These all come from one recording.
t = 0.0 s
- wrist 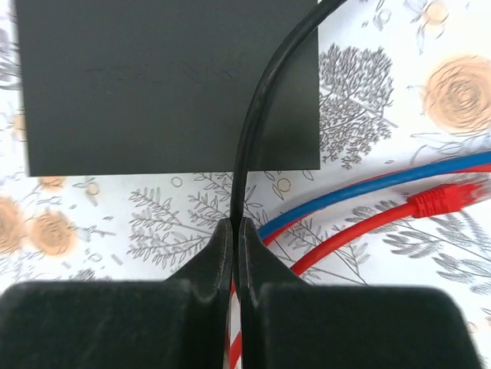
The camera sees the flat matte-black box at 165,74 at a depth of 6.2 inches.
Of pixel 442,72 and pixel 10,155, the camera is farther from pixel 10,155.
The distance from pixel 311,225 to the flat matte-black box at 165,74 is 4.3 inches.
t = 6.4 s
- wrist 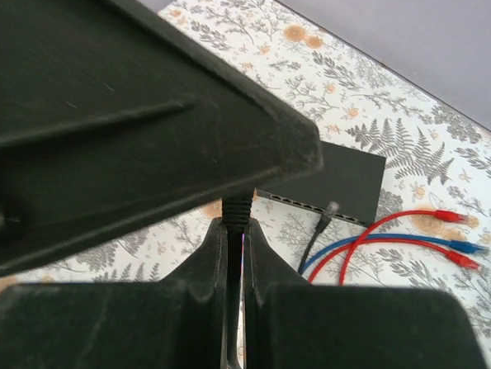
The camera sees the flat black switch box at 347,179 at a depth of 17.3 inches.
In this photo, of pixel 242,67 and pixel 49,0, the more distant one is pixel 242,67.
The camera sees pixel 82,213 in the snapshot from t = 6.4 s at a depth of 2.8 inches.
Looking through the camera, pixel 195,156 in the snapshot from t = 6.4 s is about 2.9 inches away.
